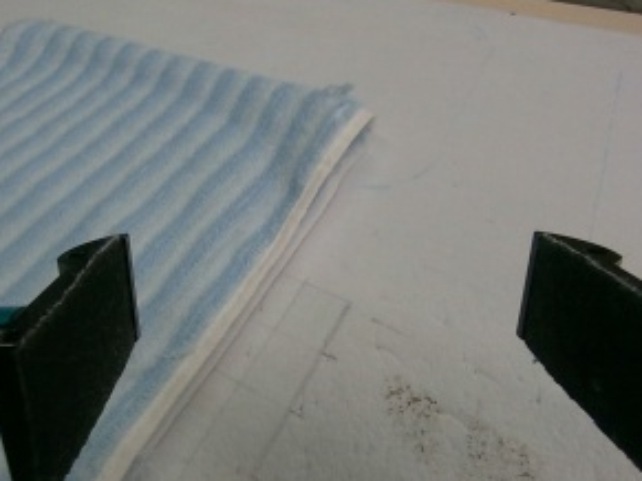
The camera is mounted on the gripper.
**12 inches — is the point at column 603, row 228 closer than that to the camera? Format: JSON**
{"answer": true}

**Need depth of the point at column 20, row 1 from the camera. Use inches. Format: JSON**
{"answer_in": 14.7}

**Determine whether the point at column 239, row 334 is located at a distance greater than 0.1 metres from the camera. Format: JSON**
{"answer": true}

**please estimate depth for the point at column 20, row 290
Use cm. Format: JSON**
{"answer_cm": 18.6}

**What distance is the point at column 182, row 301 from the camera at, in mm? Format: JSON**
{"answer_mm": 185}

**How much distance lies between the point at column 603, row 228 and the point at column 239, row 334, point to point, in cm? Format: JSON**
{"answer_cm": 15.8}

